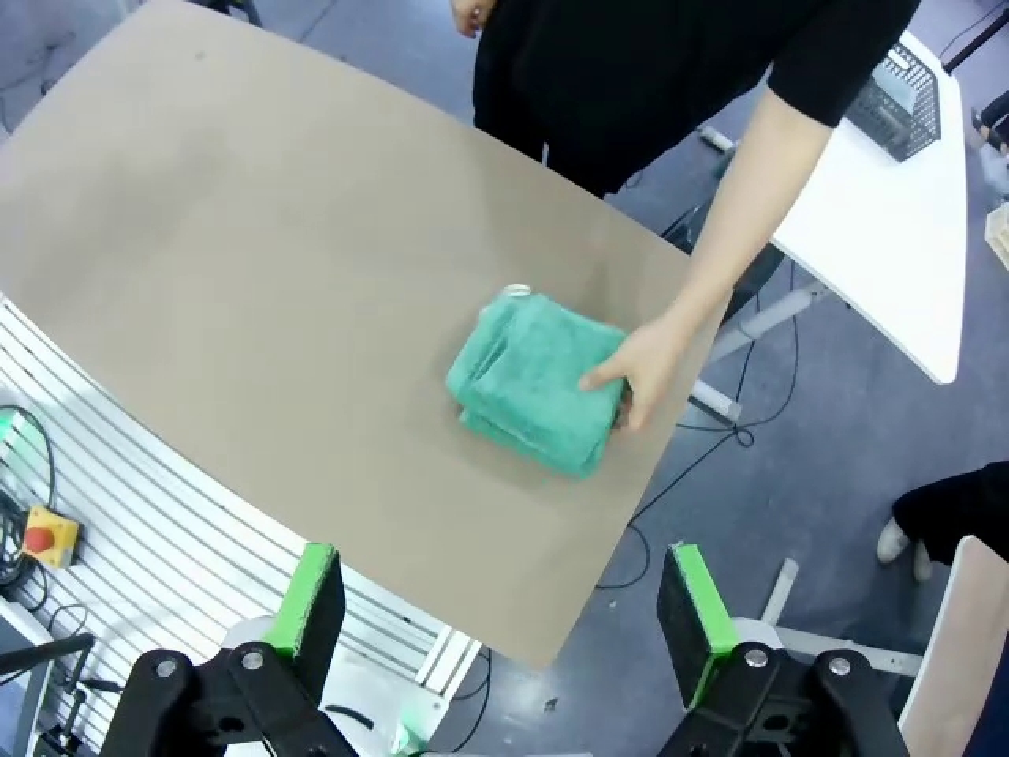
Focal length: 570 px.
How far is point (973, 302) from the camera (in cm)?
213.6
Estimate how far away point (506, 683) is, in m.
1.46
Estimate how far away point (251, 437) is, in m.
0.63
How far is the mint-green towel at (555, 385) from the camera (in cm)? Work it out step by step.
Physical size ~ 19.0 cm
Edge pixels: (466, 345), (616, 412)
Size in pixels = sqrt((616 - 466)**2 + (412 - 345)**2) = 164 px
Distance from the camera = focal length * physical size / size in pixels = 570 * 19.0 / 164 = 66.0 cm
